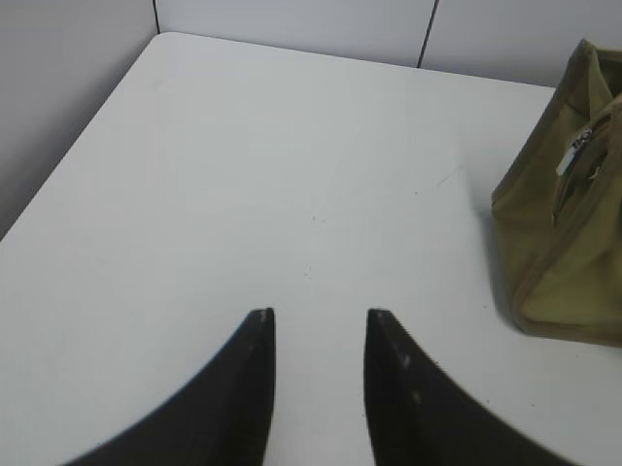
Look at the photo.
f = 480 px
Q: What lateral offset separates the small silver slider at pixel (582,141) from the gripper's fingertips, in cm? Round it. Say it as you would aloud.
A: Nineteen centimetres to the right
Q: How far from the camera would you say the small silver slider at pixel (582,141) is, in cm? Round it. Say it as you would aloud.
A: Thirty-five centimetres
